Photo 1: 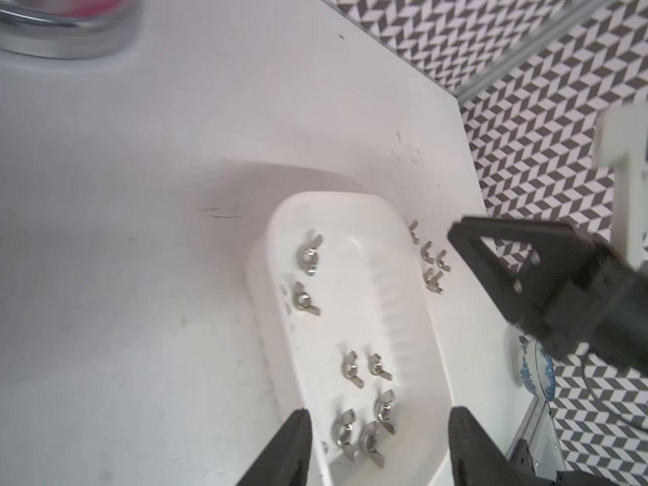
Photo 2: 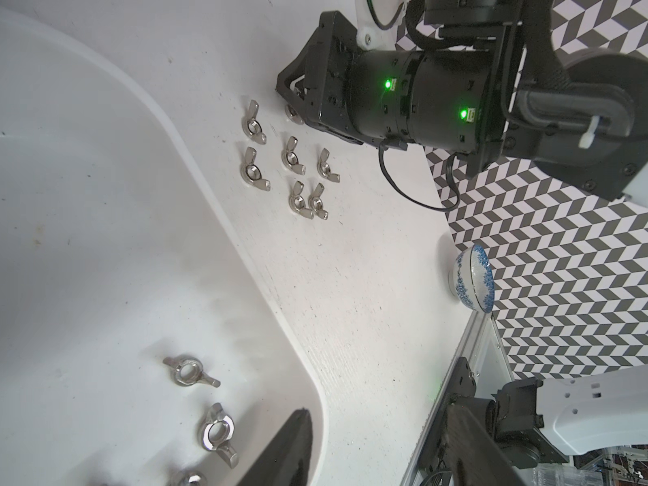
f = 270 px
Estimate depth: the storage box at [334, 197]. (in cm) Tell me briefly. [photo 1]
Roughly 23.2 cm.

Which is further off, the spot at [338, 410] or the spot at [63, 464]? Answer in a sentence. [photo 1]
The spot at [338, 410] is the farther one.

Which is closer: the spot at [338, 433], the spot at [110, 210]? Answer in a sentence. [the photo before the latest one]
The spot at [110, 210] is in front.

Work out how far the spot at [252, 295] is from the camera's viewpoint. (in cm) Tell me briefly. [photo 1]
About 22.0 cm.

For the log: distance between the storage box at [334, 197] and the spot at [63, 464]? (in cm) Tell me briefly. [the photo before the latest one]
Somewhere around 21.2 cm.

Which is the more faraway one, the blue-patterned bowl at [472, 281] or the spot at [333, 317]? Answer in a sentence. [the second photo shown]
The more distant is the blue-patterned bowl at [472, 281].

